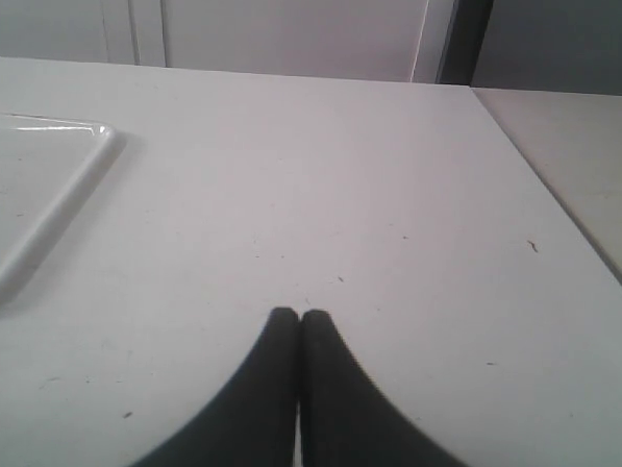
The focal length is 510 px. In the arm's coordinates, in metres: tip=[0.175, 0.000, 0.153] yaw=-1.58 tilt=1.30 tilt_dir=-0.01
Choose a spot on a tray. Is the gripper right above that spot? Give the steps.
Tray: pixel (41, 206)
Where the gripper would land: below the image
Error right in the image: about -0.205 m
Error up in the image: about 0.269 m
Image right, in the arm's axes = (cos(yaw), sin(yaw)) = (cos(-1.58), sin(-1.58)) = (-0.009, -1.000)
Image up, in the arm's axes = (-sin(yaw), cos(yaw)) = (1.000, -0.009)
Move = error right * image right + error up * image up = -0.205 * (-0.009, -1.000) + 0.269 * (1.000, -0.009) = (0.271, 0.203) m
New position = tip + move = (0.175, 0.000) + (0.271, 0.203) = (0.446, 0.203) m
Distance to move = sqrt(0.271^2 + 0.203^2) = 0.339 m
Lined up (within 0.02 m)? 0.339 >= 0.02, so no
